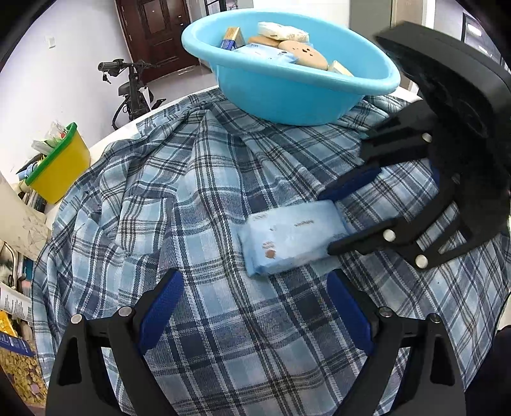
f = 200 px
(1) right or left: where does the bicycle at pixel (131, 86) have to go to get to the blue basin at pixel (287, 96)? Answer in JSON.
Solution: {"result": "right"}
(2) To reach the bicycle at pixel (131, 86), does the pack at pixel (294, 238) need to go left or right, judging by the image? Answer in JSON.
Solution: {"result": "left"}
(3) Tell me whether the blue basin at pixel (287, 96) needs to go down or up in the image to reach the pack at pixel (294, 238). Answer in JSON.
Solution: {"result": "down"}
